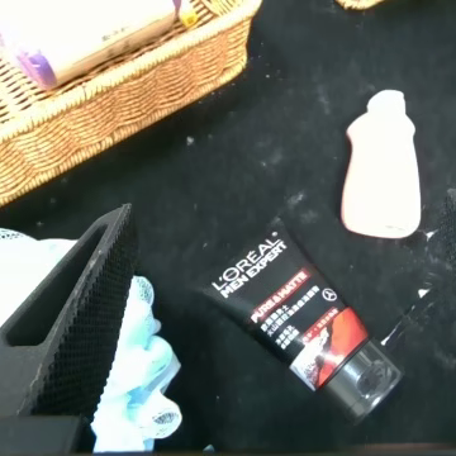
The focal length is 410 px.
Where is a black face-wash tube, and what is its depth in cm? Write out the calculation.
Pixel: (270, 290)
Edge pixels: (240, 255), (371, 409)
Span in pixels = sqrt((371 - 240)^2 + (409 - 255)^2) = 202 px
Actual span ≈ 12.1 cm
Distance = focal length * actual span / span in pixels = 410 * 12.1 / 202 = 24.6 cm
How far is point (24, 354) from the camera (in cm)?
7.3
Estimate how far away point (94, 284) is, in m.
0.091
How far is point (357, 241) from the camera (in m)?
0.296
